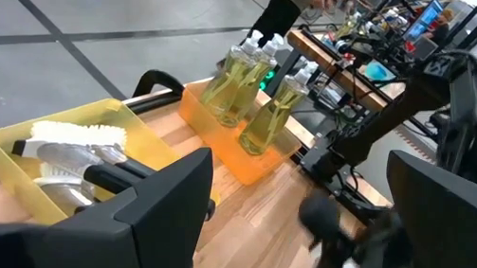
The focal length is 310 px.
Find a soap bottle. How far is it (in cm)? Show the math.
Location: (220, 92)
Endpoints: (209, 110), (257, 31)
Span in pixels = √((257 - 209)² + (110 - 31)²) = 92 px
Actual span ≈ 19.5 cm
Depth = focal length · actual span / span in pixels = 310 · 19.5 / 92 = 65.7 cm
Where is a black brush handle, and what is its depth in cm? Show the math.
Location: (103, 175)
Endpoints: (106, 189), (117, 166)
Span in pixels = √((117 - 106)² + (189 - 166)²) = 25 px
Actual span ≈ 3.1 cm
Depth = focal length · actual span / span in pixels = 310 · 3.1 / 25 = 38.4 cm
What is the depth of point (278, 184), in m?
0.697
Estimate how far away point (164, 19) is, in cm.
294.5
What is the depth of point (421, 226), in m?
0.087
